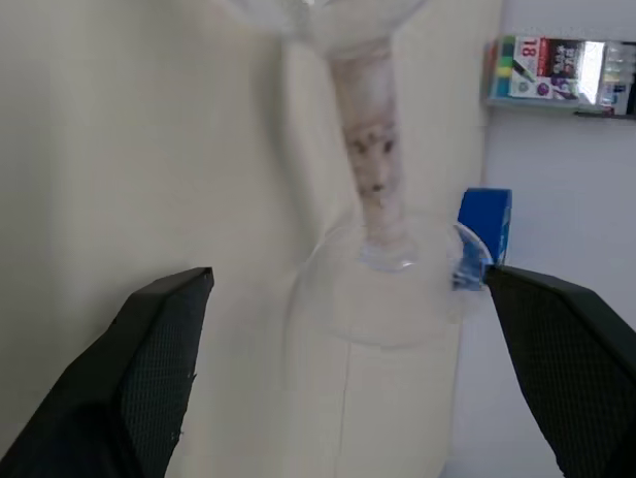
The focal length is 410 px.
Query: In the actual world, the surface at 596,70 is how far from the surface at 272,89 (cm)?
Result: 49.5 centimeters
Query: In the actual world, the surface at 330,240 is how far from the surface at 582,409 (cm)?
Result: 12.7 centimeters
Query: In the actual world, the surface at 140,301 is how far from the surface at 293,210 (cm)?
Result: 9.2 centimeters
